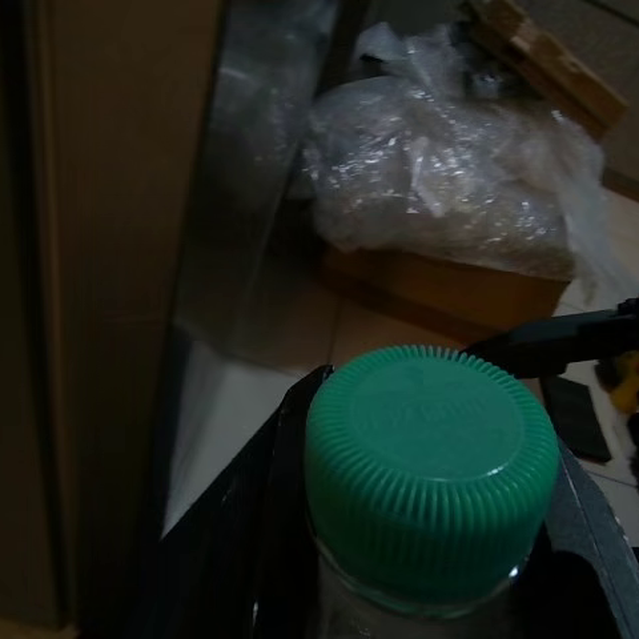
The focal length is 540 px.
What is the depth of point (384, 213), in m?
0.876
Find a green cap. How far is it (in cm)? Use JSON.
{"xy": [431, 459], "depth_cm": 6.3}
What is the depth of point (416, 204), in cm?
88.3
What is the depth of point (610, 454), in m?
1.169
